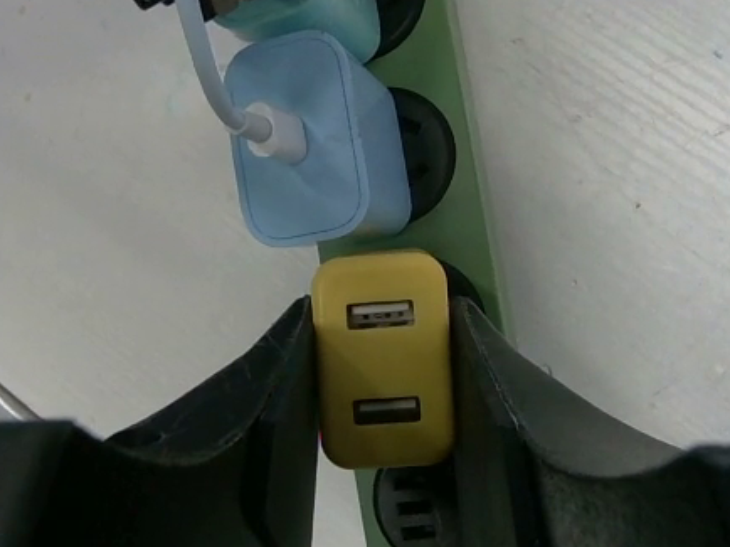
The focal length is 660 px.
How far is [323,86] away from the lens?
5.42 inches

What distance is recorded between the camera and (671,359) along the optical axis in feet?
0.653

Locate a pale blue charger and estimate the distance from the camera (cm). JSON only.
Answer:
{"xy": [305, 147], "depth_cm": 13.8}

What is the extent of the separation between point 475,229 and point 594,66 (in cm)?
6.7

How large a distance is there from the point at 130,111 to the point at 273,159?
0.121 meters

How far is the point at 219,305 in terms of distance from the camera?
9.43 inches

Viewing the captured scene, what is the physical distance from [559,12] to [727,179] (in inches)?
2.74

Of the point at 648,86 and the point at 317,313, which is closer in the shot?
the point at 317,313

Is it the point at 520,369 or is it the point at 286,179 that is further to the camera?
the point at 286,179

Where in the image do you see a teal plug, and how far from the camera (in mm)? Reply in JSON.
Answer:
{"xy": [332, 2], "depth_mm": 143}

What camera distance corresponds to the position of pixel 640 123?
0.190 meters

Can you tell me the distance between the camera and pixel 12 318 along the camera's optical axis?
0.876 ft

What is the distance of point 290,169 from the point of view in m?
0.142

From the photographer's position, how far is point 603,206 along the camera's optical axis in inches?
7.76

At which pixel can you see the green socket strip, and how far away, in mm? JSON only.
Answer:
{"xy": [468, 207], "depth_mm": 170}

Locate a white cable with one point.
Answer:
(189,22)

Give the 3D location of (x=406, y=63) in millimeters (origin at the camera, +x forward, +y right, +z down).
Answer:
(171, 11, -55)

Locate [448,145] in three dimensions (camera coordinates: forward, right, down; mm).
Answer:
(166, 21, -32)

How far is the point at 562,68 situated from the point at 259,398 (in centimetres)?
15.0

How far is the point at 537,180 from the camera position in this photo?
0.660ft

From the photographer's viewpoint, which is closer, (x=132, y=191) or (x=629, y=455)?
(x=629, y=455)
